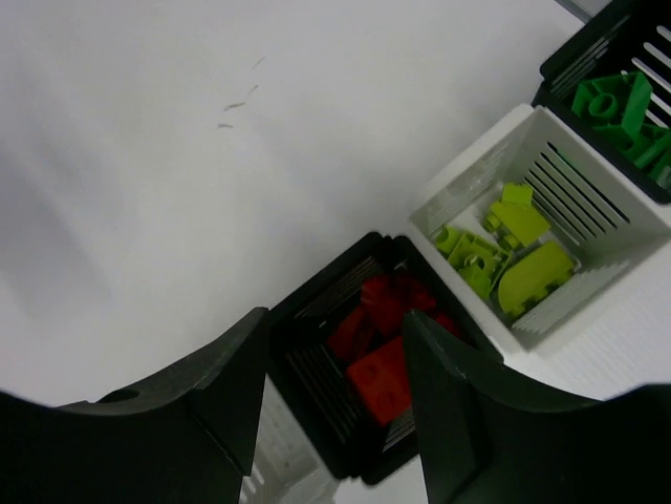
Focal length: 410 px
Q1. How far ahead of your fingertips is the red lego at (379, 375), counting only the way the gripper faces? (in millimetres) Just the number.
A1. 8

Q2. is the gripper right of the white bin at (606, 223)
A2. nope

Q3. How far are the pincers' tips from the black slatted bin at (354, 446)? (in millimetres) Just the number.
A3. 74

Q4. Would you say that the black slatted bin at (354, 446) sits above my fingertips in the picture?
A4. nope

